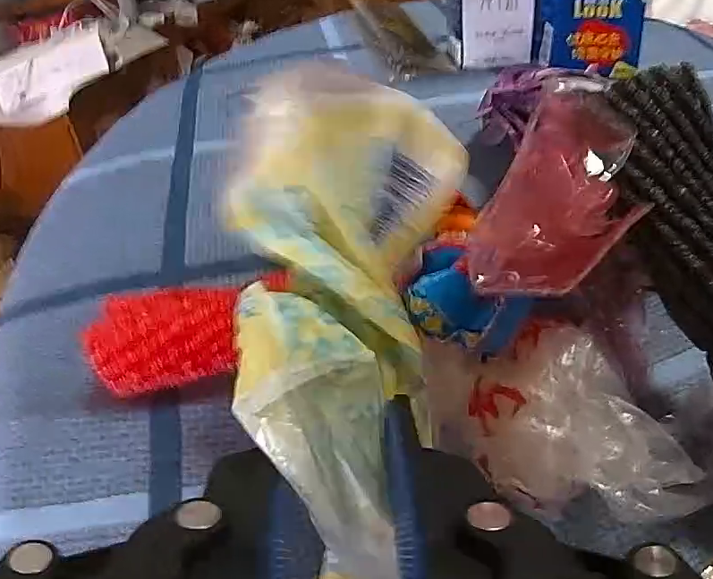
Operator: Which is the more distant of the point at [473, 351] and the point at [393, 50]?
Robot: the point at [393, 50]
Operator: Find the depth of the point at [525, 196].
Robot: 11.6 cm
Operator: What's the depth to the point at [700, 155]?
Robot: 13.0 cm
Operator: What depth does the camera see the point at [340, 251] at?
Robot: 12.1 cm
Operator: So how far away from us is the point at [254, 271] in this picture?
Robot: 22.5 cm
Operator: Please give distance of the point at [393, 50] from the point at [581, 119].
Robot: 27.4 cm
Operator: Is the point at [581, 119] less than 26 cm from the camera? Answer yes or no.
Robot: yes
